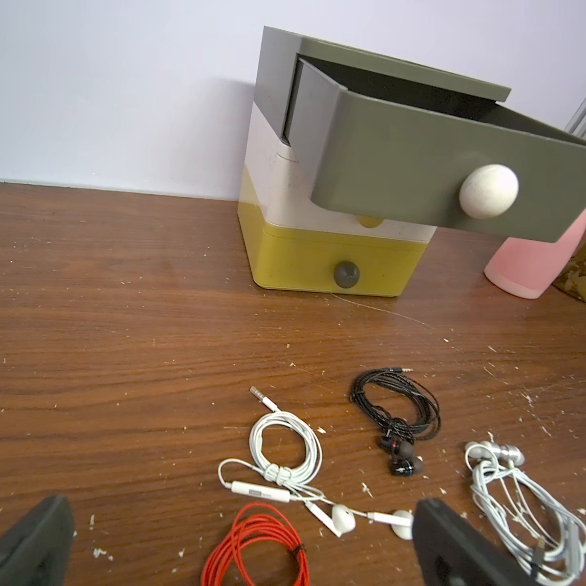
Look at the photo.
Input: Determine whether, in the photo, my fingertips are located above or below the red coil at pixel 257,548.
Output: The fingertips appear above the red coil at pixel 257,548 in the photo.
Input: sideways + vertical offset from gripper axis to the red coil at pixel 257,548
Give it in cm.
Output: The sideways and vertical offset from the gripper's axis to the red coil at pixel 257,548 is 0.4 centimeters to the right and 11.2 centimeters down.
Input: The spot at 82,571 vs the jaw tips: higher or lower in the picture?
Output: In the picture, the spot at 82,571 appears lower than the jaw tips.
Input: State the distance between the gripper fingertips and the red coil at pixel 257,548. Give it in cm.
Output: About 12.4 centimeters from the red coil at pixel 257,548.
